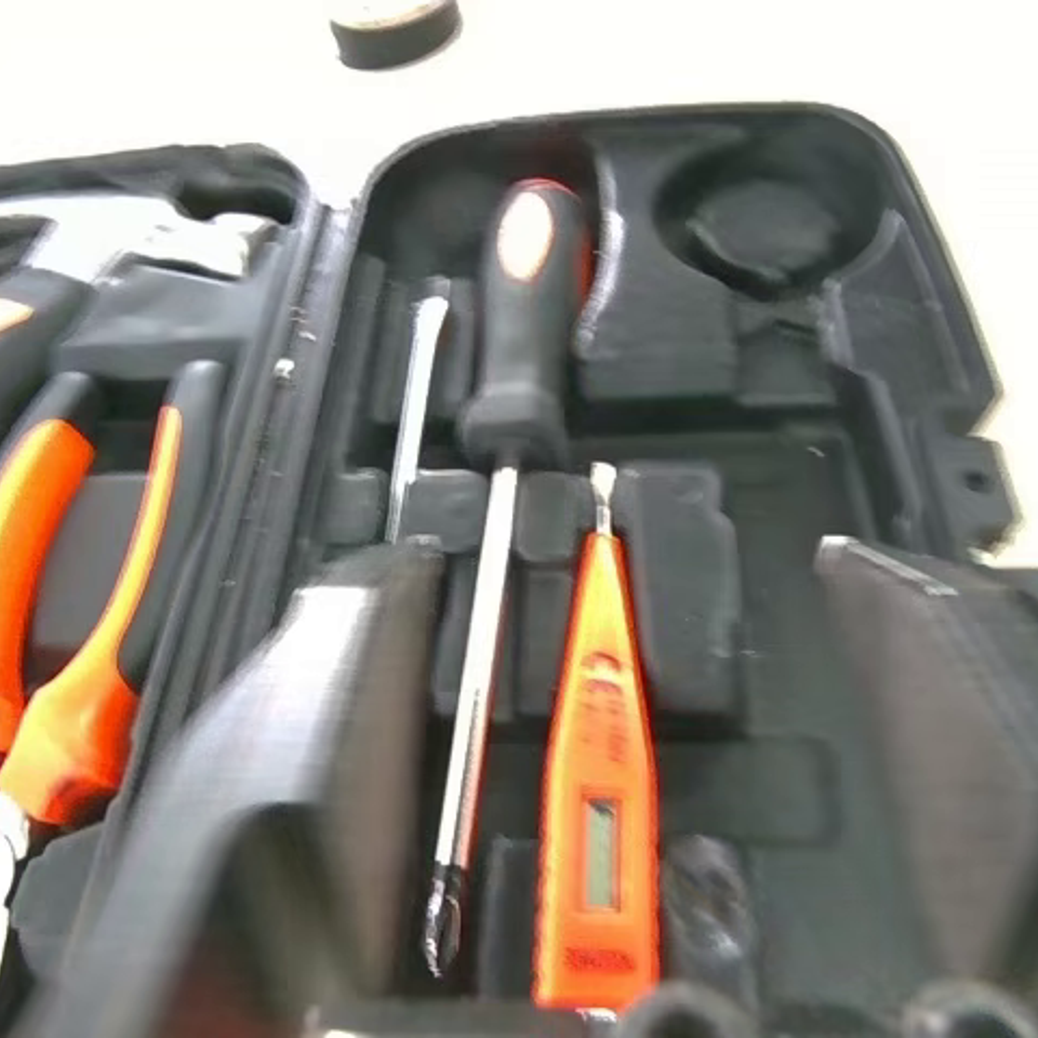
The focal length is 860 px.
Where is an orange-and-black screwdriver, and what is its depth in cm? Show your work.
Location: (600, 866)
Endpoints: (549, 735), (649, 740)
Span in the image = sqrt((649 - 549)^2 + (740 - 735)^2) = 100 px
Physical span ≈ 1.4 cm
Distance from the camera = focal length * physical span / span in the image = 860 * 1.4 / 100 = 12.0 cm
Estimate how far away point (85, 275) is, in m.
0.221
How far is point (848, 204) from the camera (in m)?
0.211
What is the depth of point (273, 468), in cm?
17.5
